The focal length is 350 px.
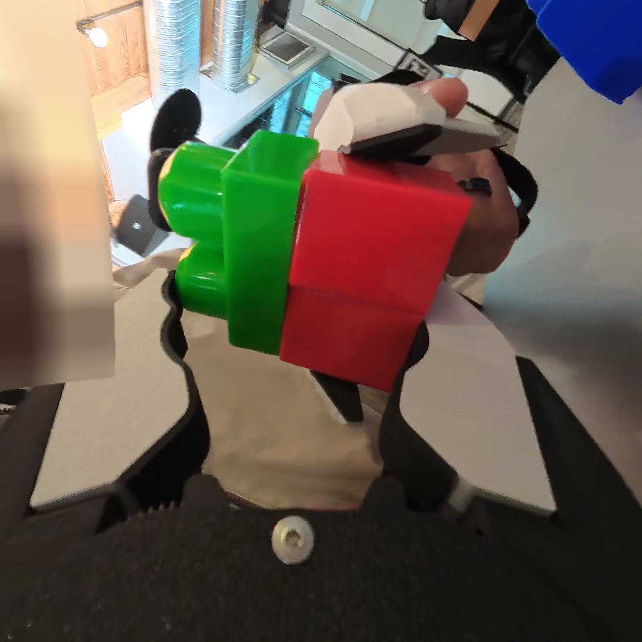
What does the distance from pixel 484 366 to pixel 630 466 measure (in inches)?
3.92

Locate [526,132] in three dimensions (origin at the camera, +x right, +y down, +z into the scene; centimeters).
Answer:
(27.5, -25.8, 47.9)

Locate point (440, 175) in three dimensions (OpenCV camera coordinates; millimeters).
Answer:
(31, -39, 92)

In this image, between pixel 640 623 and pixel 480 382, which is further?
pixel 480 382

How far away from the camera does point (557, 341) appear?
21.0 centimetres

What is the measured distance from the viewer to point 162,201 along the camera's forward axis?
0.304 ft

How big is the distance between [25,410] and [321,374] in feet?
0.260

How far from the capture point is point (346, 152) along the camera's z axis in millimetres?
93

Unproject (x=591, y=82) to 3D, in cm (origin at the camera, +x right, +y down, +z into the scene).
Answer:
(16.7, -15.0, 22.1)

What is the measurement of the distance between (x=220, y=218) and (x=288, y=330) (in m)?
0.038

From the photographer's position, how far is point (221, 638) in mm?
43

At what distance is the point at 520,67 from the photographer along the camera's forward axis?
1.677 metres

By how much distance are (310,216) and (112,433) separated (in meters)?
0.063

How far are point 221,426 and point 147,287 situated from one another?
0.783 feet

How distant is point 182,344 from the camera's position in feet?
0.334

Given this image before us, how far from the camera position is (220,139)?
324.3 centimetres

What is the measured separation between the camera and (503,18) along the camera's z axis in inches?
60.22

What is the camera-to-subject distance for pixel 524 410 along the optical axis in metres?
0.077

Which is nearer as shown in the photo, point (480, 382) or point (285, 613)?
point (285, 613)

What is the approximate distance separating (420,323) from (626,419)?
0.110 meters
